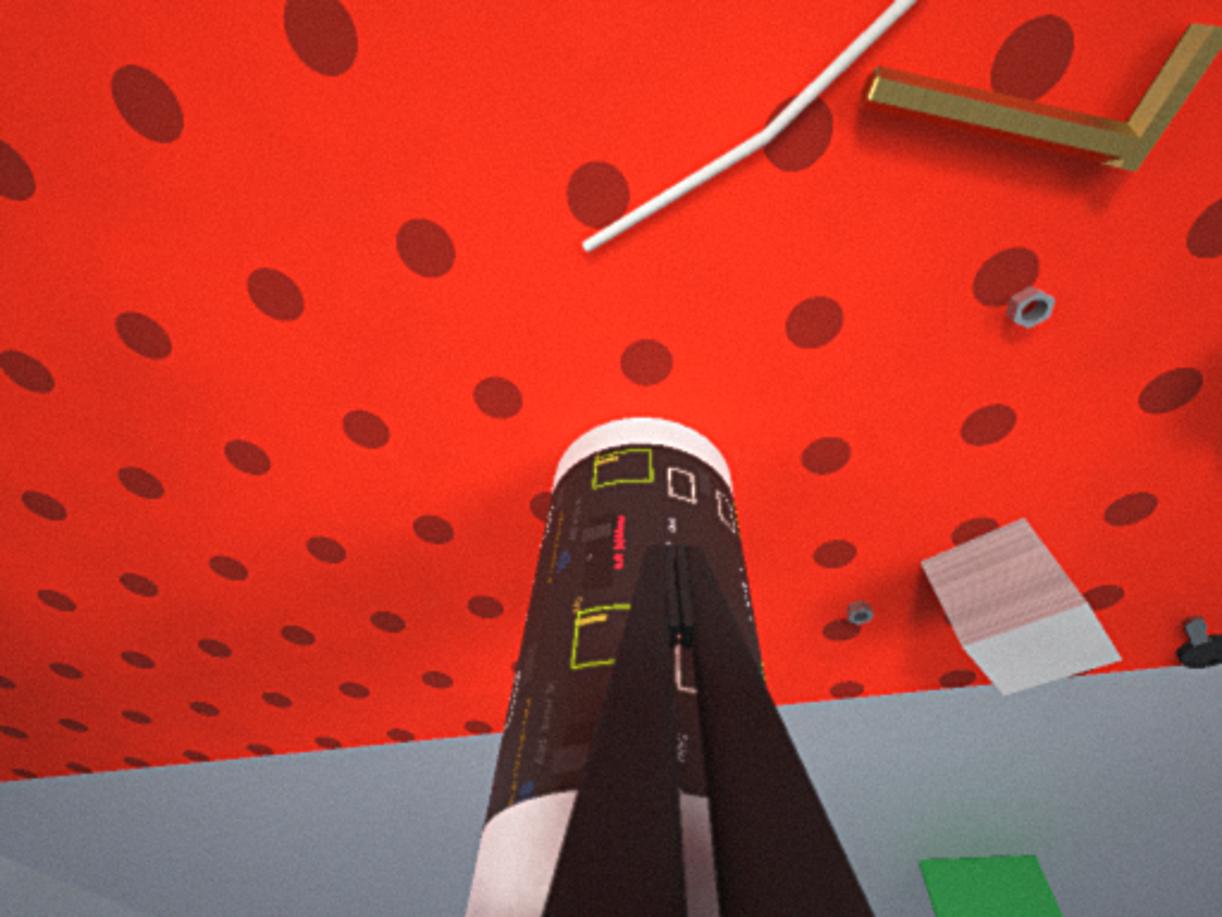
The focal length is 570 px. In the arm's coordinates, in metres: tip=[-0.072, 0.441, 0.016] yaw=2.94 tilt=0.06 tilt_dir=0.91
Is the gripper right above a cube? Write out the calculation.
Cube: at (1017, 610)
Spot straight below the gripper: (664, 363)
Gap right in the picture: about 0.128 m
Gap up in the picture: about -0.076 m
Picture right, in the arm's axes = (cos(yaw), sin(yaw)) = (cos(2.94), sin(2.94)) = (-0.980, 0.200)
Picture up, in the arm's axes = (-sin(yaw), cos(yaw)) = (-0.200, -0.980)
Move = gap right * picture right + gap up * picture up = 0.128 * (-0.980, 0.200) + (-0.076) * (-0.200, -0.980) = (-0.110, 0.100) m
Target = tip + move = (-0.072, 0.441) + (-0.110, 0.100) = (-0.182, 0.541) m
Length of the move = sqrt((-0.110)^2 + 0.100^2) = 0.149 m
Lined up (within 0.02 m)? 0.149 >= 0.02, so no
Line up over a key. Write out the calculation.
Key: at (1199, 645)
Spot straight below the gripper: (664, 363)
Gap right in the picture: about 0.247 m
Gap up in the picture: about -0.134 m
Picture right, in the arm's axes = (cos(yaw), sin(yaw)) = (cos(2.94), sin(2.94)) = (-0.980, 0.200)
Picture up, in the arm's axes = (-sin(yaw), cos(yaw)) = (-0.200, -0.980)
Move = gap right * picture right + gap up * picture up = 0.247 * (-0.980, 0.200) + (-0.134) * (-0.200, -0.980) = (-0.215, 0.181) m
Target = tip + move = (-0.072, 0.441) + (-0.215, 0.181) = (-0.287, 0.622) m
Length of the move = sqrt((-0.215)^2 + 0.181^2) = 0.281 m
Lined up already (within 0.02 m)? 0.281 >= 0.02, so no
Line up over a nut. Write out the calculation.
Nut: at (1037, 311)
Spot straight below the gripper: (664, 363)
Gap right in the picture: about 0.108 m
Gap up in the picture: about 0.021 m
Picture right, in the arm's axes = (cos(yaw), sin(yaw)) = (cos(2.94), sin(2.94)) = (-0.980, 0.200)
Picture up, in the arm's axes = (-sin(yaw), cos(yaw)) = (-0.200, -0.980)
Move = gap right * picture right + gap up * picture up = 0.108 * (-0.980, 0.200) + 0.021 * (-0.200, -0.980) = (-0.110, 0.001) m
Target = tip + move = (-0.072, 0.441) + (-0.110, 0.001) = (-0.182, 0.442) m
Length of the move = sqrt((-0.110)^2 + 0.001^2) = 0.110 m
Lined up already (within 0.02 m)? 0.110 >= 0.02, so no
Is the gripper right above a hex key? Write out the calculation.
Hex key: at (1044, 118)
Spot straight below the gripper: (664, 363)
Gap right in the picture: about 0.085 m
Gap up in the picture: about 0.072 m
Picture right, in the arm's axes = (cos(yaw), sin(yaw)) = (cos(2.94), sin(2.94)) = (-0.980, 0.200)
Picture up, in the arm's axes = (-sin(yaw), cos(yaw)) = (-0.200, -0.980)
Move = gap right * picture right + gap up * picture up = 0.085 * (-0.980, 0.200) + 0.072 * (-0.200, -0.980) = (-0.098, -0.054) m
Target = tip + move = (-0.072, 0.441) + (-0.098, -0.054) = (-0.170, 0.387) m
Length of the move = sqrt((-0.098)^2 + (-0.054)^2) = 0.112 m
Lined up (within 0.02 m)? 0.112 >= 0.02, so no
